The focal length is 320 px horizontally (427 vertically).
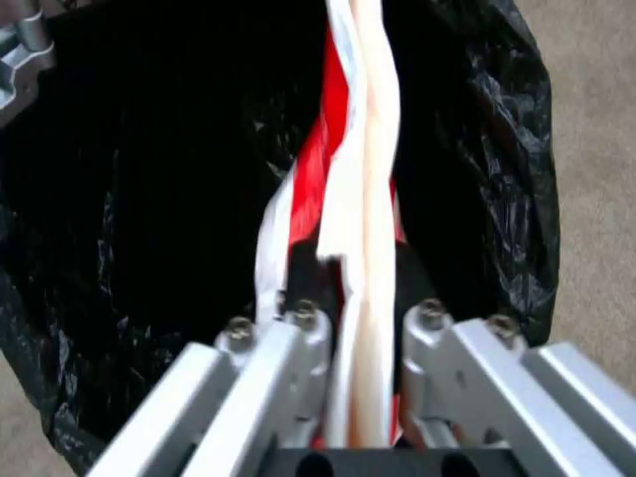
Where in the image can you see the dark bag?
(132, 199)

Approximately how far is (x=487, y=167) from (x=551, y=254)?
41 mm

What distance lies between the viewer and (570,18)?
65.6 cm

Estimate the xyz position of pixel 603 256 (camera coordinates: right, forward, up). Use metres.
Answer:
(0.408, 0.461, -0.018)

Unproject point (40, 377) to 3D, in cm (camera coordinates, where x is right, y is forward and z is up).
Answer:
(-13.9, 16.0, -5.2)

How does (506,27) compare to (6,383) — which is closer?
(506,27)

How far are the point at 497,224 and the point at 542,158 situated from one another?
0.030m

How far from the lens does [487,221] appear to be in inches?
6.39

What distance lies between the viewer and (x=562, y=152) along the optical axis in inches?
21.07

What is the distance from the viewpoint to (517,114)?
13.8cm

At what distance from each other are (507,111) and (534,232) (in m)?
0.043

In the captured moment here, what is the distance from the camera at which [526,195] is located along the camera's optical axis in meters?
0.144

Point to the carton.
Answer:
(361, 166)

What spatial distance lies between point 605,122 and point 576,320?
29.8 cm

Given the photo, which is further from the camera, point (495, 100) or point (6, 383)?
point (6, 383)

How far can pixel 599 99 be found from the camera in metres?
0.570

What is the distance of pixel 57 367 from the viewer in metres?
0.167

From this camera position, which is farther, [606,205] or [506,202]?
[606,205]

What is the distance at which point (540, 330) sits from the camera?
147mm
